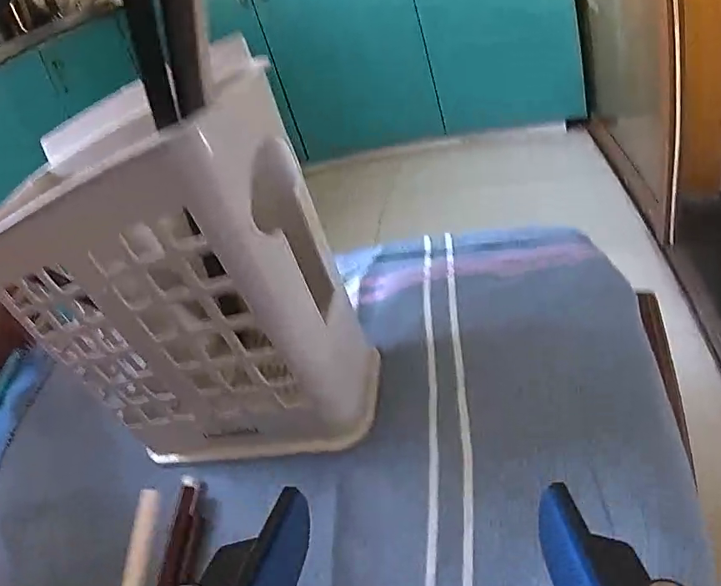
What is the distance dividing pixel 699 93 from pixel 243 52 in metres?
1.003

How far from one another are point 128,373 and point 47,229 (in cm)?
7.9

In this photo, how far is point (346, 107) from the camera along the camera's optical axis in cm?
142.0

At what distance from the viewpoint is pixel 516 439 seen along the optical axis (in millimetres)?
185

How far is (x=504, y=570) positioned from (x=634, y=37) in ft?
3.350

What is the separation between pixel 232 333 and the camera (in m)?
0.184

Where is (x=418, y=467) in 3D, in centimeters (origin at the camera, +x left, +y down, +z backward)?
(-2.2, 6.9, -19.5)

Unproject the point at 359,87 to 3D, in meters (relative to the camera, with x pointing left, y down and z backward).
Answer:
(0.015, -0.585, -1.376)

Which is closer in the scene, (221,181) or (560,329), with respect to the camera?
(221,181)

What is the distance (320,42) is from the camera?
1.304 m

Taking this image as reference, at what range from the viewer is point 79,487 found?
0.257 meters

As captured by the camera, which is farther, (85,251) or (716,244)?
(716,244)

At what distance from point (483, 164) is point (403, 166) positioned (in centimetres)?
23.8

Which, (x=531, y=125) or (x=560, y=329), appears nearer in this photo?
(x=560, y=329)

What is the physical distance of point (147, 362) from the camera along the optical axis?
0.203 metres

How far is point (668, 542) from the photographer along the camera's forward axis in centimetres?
12.5

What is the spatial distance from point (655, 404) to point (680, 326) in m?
0.697

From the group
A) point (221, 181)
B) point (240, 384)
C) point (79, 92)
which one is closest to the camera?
point (221, 181)

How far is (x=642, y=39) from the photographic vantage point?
2.544ft

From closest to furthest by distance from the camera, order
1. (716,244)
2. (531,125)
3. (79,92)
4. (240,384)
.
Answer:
(240,384) < (716,244) < (79,92) < (531,125)

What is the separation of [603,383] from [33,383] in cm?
35.7

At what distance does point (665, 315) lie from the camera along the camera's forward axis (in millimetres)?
755

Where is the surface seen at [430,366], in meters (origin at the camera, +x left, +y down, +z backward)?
(-0.032, 0.033, -0.233)
